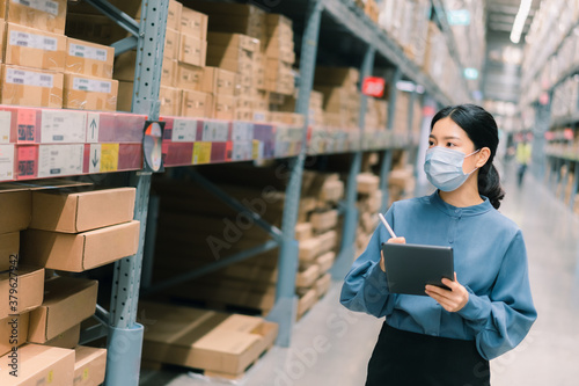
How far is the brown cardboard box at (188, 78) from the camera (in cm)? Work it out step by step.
Endpoints: (189, 64), (189, 89)
Actual span: about 12.9 cm
Span in pixels = 89 - 64 = 25 px
Focal length: about 650 px
Depth = focal length * actual span / span in pixels = 650 * 12.9 / 25 = 335.4 cm
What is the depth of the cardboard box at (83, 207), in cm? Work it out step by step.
Endpoints: (31, 213), (134, 208)
Actual span: about 36.7 cm
Span in pixels = sqrt((134 - 31)^2 + (213 - 208)^2) = 103 px
Depth = focal length * actual span / span in pixels = 650 * 36.7 / 103 = 231.6 cm
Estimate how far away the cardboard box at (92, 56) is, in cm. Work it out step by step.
Endpoints: (66, 54), (113, 63)
Actual span: about 18.2 cm
Span in pixels = sqrt((113 - 66)^2 + (63 - 54)^2) = 48 px
Depth = focal length * actual span / span in pixels = 650 * 18.2 / 48 = 246.5 cm
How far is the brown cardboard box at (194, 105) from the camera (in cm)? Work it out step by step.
Endpoints: (180, 103), (212, 103)
Actual span: about 16.5 cm
Span in pixels = 212 - 180 = 32 px
Depth = focal length * actual span / span in pixels = 650 * 16.5 / 32 = 335.2 cm
